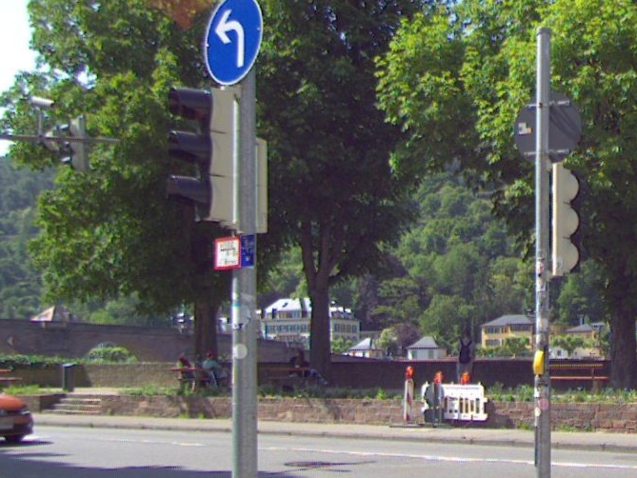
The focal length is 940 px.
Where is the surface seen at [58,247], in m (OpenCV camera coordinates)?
(-9.22, 0.40, 36.74)

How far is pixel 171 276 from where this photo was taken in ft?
117

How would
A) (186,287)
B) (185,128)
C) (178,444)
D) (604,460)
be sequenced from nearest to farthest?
(185,128)
(604,460)
(178,444)
(186,287)

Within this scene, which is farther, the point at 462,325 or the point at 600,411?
the point at 462,325

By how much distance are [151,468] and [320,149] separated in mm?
17350

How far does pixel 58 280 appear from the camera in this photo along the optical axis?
36.9 metres

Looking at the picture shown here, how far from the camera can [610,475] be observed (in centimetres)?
1143

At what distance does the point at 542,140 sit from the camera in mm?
7728

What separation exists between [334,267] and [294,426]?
1262cm

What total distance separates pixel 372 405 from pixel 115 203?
17.4 m

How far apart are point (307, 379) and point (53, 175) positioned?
10699 millimetres

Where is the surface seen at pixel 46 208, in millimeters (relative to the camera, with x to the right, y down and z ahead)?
(-8248, -807, 31623)

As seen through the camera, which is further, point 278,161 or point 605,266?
point 278,161

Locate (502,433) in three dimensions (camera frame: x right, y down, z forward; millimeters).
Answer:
(3776, 3847, 18891)

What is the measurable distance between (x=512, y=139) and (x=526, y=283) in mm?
1189

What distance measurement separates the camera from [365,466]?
13.3 metres

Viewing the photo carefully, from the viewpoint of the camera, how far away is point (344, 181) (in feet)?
101

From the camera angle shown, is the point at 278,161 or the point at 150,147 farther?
the point at 150,147

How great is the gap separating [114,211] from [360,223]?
9727mm

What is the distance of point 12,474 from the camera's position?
1365cm

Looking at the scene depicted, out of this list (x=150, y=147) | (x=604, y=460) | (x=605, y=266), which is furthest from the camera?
(x=150, y=147)

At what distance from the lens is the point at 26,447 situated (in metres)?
17.4

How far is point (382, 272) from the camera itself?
116 feet
